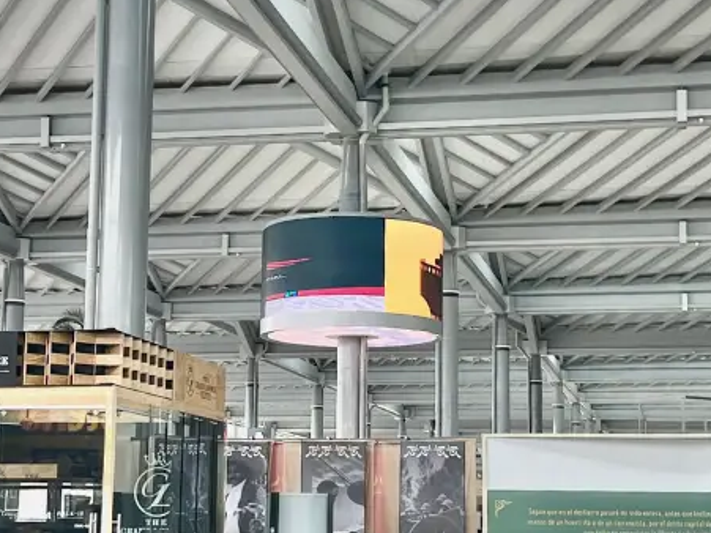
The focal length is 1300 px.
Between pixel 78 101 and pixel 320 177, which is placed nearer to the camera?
pixel 78 101

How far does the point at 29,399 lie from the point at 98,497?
3.65ft

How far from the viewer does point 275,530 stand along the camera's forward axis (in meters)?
14.1

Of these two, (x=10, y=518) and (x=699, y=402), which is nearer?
(x=10, y=518)

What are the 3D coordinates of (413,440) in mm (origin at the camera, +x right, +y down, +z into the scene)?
(824, 2464, 18211)

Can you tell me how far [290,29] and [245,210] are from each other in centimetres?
1019

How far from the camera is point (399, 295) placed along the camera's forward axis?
51.0ft

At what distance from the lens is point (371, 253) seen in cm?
1544

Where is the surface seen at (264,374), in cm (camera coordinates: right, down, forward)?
(-329, 392, 4685)

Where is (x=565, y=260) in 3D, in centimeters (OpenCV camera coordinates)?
(499, -11, 3093)

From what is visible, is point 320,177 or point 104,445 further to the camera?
point 320,177

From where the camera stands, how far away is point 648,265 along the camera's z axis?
30677 mm

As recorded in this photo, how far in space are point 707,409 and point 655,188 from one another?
104 feet

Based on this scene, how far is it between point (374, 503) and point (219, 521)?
407 cm

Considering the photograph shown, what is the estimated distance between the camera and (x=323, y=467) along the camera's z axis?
58.5 ft

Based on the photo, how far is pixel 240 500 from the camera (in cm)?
1804

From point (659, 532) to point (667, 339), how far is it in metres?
21.0

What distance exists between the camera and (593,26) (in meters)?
18.5

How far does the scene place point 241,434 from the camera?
2120 inches

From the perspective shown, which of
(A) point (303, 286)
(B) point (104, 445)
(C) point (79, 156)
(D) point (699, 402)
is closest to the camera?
(B) point (104, 445)

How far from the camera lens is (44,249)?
2768cm

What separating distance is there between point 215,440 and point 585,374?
32.9 metres

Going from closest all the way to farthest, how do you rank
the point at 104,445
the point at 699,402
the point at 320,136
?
the point at 104,445, the point at 320,136, the point at 699,402
